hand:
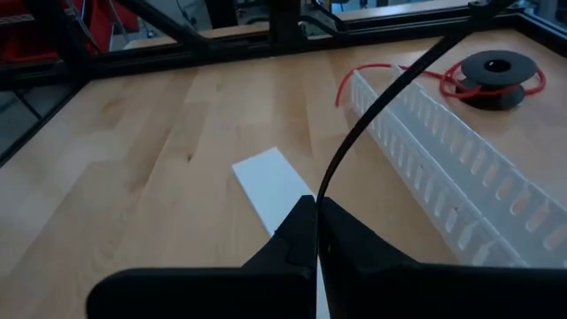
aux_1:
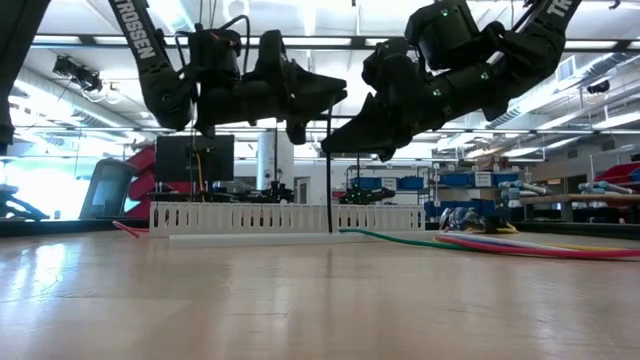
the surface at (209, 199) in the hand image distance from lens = 27.3 cm.
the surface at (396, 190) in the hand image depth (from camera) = 25.4 cm.
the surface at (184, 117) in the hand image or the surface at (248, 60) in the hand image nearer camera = The surface at (184, 117) in the hand image.
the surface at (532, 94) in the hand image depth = 32.7 cm.
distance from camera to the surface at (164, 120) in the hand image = 38.8 cm.
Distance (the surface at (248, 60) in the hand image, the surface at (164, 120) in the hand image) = 18.7 cm.
